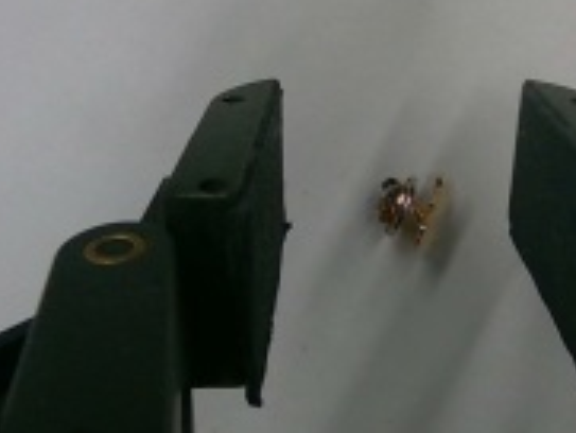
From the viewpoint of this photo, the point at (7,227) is 14.6 cm away.
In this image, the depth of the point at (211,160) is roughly 8.5 cm.
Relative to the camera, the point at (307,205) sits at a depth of 13.1 cm.
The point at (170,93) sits 13.8 cm from the camera.
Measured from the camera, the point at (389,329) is 12.6 cm away.
